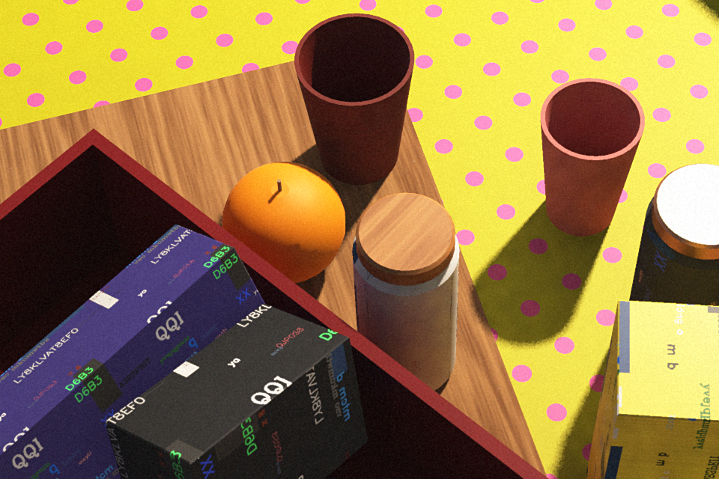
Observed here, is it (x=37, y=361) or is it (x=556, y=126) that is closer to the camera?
(x=37, y=361)

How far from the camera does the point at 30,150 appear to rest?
1.208 metres

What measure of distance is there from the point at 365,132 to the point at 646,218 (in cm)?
20.7

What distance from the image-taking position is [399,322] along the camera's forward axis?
1003 mm

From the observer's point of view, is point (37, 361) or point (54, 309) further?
point (54, 309)

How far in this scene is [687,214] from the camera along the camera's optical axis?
99.2cm

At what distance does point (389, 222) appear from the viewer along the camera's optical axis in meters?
0.982

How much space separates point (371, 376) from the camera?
98.1 cm

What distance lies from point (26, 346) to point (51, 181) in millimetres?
129

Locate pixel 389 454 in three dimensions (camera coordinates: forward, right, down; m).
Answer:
(1.046, 0.018, 0.134)

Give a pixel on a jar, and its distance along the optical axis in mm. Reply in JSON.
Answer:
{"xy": [408, 284], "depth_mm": 971}

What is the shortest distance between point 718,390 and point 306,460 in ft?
0.731

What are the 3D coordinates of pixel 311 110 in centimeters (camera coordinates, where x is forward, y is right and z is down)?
(112.2, -3.2, -8.6)

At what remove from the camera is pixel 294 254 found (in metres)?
1.086

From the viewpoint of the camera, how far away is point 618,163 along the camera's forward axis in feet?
3.530

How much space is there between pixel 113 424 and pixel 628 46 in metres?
0.549

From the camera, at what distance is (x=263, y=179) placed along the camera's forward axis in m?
1.096

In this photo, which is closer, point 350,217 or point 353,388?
point 353,388
